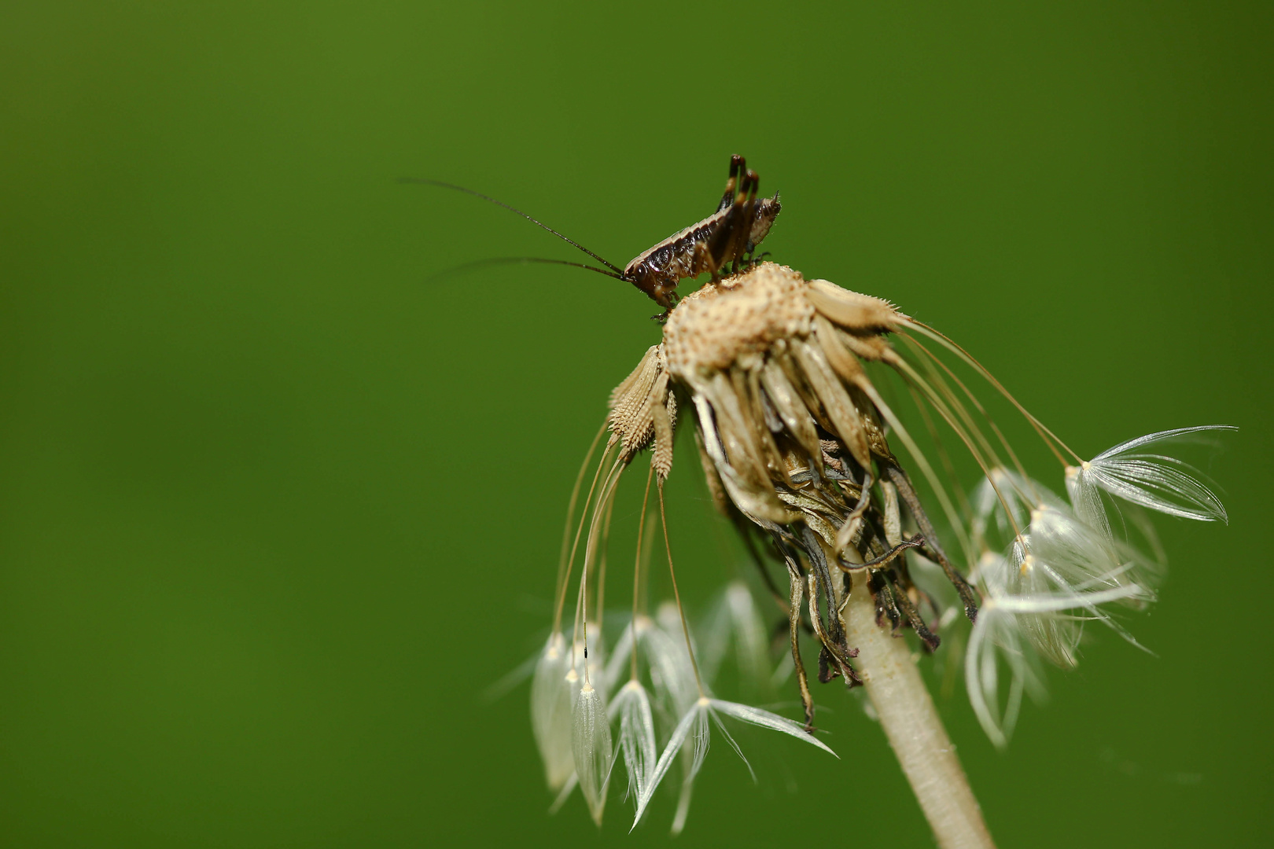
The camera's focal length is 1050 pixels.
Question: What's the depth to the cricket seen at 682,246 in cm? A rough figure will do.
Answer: 3 centimetres.

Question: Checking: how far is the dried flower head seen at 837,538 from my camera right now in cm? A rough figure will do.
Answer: 3 centimetres.

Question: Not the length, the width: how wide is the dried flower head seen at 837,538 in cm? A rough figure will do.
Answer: 2 centimetres.

